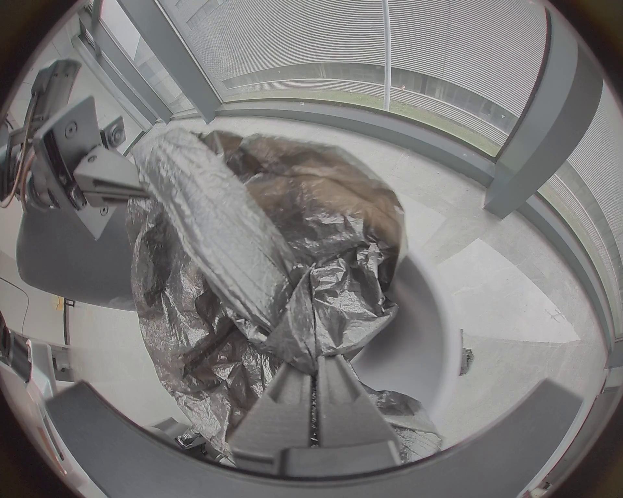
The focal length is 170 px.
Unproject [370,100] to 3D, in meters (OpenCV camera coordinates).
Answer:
(0.192, -0.475, 0.409)

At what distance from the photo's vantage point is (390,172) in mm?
396

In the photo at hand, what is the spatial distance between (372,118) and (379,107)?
5.3 centimetres

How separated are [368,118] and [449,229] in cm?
40.2

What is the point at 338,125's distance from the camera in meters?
0.492

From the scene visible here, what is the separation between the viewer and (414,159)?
15.50 inches

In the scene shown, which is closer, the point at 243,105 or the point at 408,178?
the point at 408,178

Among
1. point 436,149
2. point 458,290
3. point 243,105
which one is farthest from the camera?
point 243,105

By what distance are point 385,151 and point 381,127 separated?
76mm

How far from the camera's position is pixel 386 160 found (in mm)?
413

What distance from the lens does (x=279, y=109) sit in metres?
0.560

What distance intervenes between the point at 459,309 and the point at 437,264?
0.104 metres

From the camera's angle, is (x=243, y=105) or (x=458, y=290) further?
(x=243, y=105)

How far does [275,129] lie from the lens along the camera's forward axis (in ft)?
1.906

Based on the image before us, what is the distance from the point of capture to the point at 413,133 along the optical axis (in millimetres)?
371

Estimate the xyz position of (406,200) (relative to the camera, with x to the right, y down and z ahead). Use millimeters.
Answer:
(232, -119, 362)

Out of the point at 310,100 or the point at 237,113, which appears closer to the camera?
the point at 310,100

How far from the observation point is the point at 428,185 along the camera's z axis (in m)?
0.359

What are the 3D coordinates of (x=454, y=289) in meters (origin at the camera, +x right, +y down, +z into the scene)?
(0.296, 0.083, 0.274)

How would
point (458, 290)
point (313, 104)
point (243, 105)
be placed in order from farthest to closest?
point (243, 105)
point (313, 104)
point (458, 290)

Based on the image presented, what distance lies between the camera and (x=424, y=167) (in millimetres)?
378

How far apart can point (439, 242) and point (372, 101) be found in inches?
18.69

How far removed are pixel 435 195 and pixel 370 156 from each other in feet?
0.684
